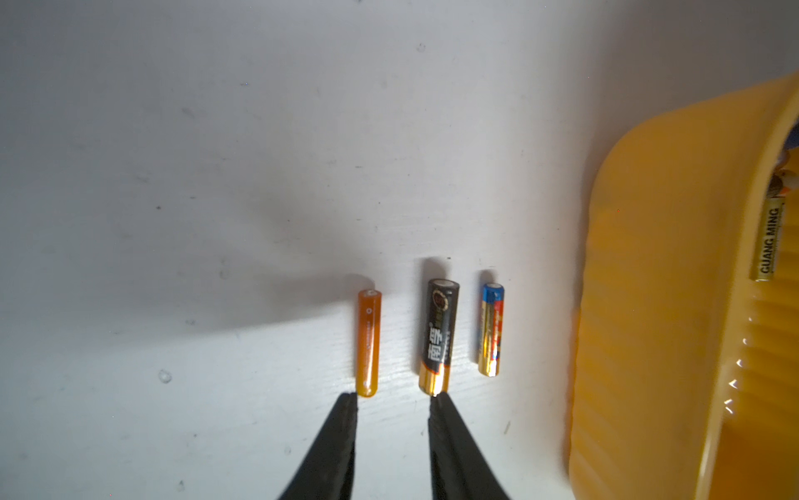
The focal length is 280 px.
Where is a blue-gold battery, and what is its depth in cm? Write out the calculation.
Pixel: (492, 290)
Edge pixels: (488, 376), (494, 283)
Span in pixels = √((494 - 488)² + (376 - 283)²) = 93 px
Actual span ≈ 4.4 cm
Depth = focal length × actual span / span in pixels = 280 × 4.4 / 93 = 13.2 cm
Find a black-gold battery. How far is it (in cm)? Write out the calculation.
Pixel: (442, 288)
Edge pixels: (431, 395), (444, 279)
Span in pixels = √((444 - 431)² + (395 - 279)²) = 117 px
Actual span ≈ 5.1 cm
Depth = focal length × actual span / span in pixels = 280 × 5.1 / 117 = 12.2 cm
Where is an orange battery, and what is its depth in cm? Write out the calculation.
Pixel: (370, 297)
Edge pixels: (365, 396), (370, 289)
Span in pixels = √((370 - 365)² + (396 - 289)²) = 107 px
Actual span ≈ 4.5 cm
Depth = focal length × actual span / span in pixels = 280 × 4.5 / 107 = 11.8 cm
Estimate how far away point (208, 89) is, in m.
0.10
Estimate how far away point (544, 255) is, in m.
0.14
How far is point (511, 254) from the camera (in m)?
0.14
